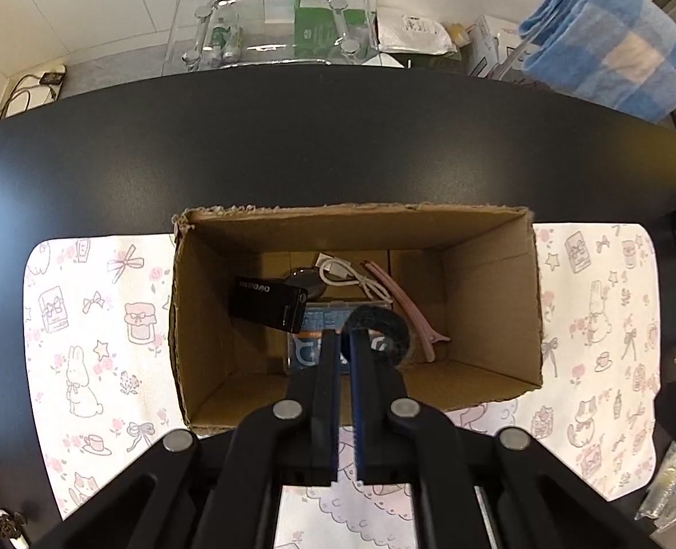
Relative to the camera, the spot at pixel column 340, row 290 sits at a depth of 28.1 centimetres.
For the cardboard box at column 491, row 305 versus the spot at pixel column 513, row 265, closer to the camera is the spot at pixel column 513, row 265.
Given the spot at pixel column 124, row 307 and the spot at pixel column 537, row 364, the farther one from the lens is the spot at pixel column 124, row 307.
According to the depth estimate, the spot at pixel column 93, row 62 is 97.4 centimetres from the camera.
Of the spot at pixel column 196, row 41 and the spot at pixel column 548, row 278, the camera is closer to the spot at pixel column 548, row 278.
